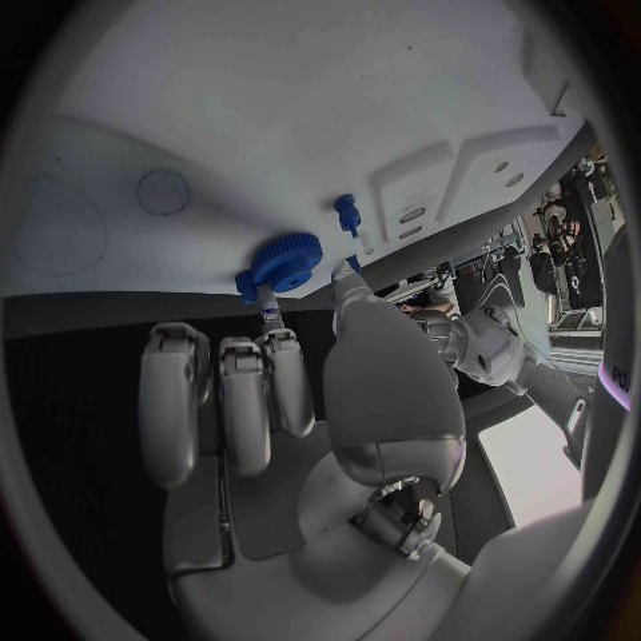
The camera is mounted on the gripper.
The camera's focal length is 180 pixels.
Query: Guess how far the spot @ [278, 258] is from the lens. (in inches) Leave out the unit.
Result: 4.8
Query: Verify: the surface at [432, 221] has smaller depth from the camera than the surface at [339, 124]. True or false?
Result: false
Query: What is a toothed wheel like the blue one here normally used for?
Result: It is used to pass turning motion from one part of a machine to another.
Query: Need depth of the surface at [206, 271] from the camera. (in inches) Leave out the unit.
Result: 4.8
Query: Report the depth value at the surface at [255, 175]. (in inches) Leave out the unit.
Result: 2.7
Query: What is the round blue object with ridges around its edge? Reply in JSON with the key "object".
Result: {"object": "gear"}
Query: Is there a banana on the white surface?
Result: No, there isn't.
